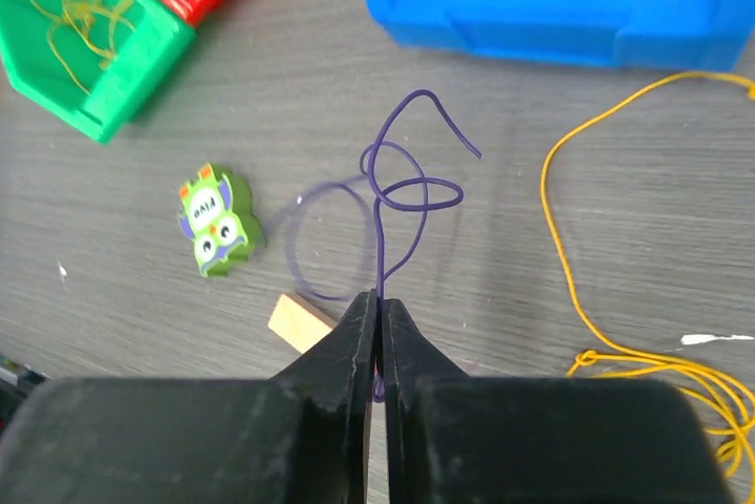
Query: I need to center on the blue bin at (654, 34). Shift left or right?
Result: Right.
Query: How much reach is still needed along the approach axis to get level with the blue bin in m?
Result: ~0.083 m.
